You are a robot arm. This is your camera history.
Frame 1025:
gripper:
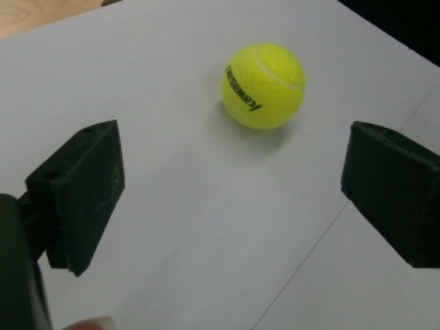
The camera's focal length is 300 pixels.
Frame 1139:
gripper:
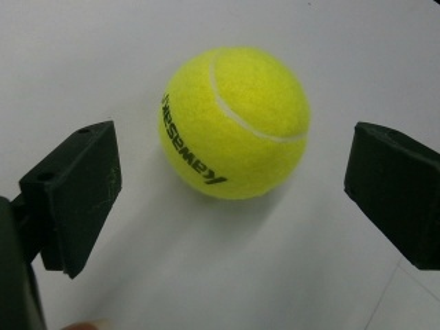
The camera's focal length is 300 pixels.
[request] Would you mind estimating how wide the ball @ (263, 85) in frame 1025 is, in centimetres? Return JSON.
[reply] {"result_cm": 6.3}
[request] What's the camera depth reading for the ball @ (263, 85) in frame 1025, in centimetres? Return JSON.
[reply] {"result_cm": 21.1}
